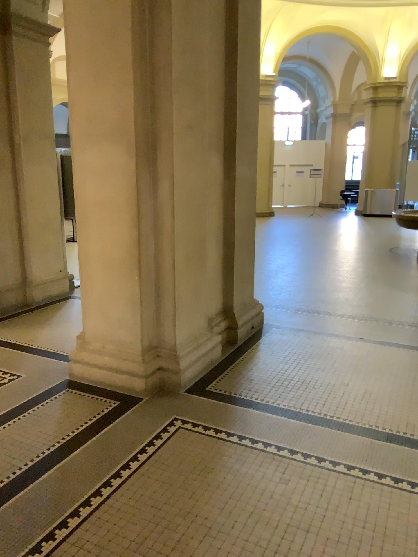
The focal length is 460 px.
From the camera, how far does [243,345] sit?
4242 millimetres

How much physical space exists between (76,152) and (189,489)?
2.33 meters

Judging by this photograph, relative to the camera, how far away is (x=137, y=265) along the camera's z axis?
3.30 m

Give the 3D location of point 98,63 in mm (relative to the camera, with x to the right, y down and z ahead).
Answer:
(-729, -1385, 3051)

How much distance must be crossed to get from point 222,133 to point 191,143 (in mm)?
671

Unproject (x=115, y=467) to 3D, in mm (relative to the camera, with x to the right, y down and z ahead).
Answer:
(-495, 1044, 2463)

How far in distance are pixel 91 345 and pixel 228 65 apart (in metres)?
2.60

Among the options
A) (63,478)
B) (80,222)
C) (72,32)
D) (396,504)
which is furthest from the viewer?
(80,222)

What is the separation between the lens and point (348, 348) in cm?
416

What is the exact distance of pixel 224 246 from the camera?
14.2ft

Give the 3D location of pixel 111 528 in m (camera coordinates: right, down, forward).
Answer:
(-0.43, 1.14, 2.05)

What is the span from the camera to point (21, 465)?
247 centimetres

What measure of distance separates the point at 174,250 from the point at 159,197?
1.29 ft

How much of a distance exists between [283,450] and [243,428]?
0.31 metres

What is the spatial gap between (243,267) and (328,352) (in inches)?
45.1

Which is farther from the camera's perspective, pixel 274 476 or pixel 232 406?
pixel 232 406

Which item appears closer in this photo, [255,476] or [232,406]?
[255,476]

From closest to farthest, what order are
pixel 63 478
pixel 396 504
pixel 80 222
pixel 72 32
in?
pixel 396 504 → pixel 63 478 → pixel 72 32 → pixel 80 222

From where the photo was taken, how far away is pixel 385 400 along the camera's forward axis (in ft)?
10.5

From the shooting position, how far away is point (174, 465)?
249 cm

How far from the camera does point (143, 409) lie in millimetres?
3104

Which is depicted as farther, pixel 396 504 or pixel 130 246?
pixel 130 246

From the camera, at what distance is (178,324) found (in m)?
3.48
